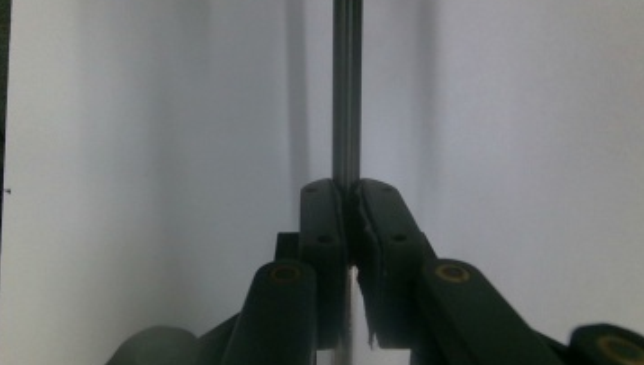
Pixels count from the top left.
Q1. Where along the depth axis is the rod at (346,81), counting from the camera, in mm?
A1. 89

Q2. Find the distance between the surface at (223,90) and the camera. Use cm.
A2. 15.6

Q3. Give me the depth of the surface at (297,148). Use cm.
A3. 15.6

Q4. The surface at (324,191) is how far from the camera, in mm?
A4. 90

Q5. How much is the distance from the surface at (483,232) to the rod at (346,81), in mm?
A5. 98

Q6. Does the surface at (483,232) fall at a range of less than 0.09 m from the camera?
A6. no

